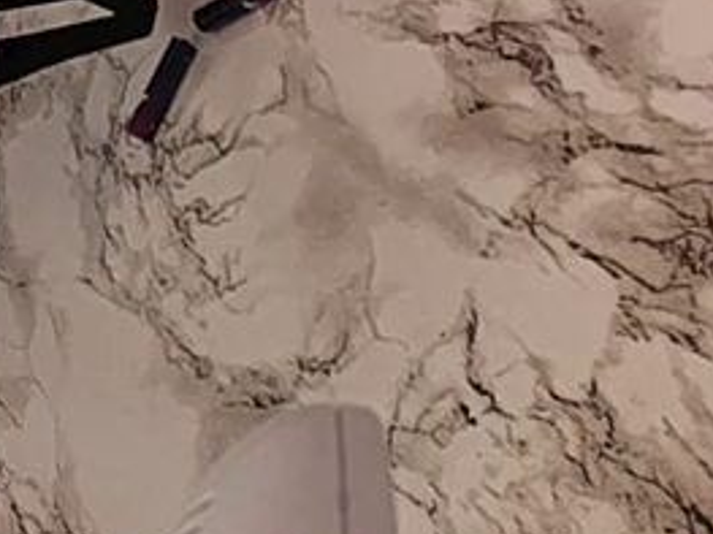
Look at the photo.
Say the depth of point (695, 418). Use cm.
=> About 18.6cm.
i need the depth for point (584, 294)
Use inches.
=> Looks like 8.4in.
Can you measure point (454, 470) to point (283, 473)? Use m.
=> I'd say 0.163m.
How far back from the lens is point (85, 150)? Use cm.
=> Around 39.3cm.
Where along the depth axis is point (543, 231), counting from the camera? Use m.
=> 0.227m from the camera.
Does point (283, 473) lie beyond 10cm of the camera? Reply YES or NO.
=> NO
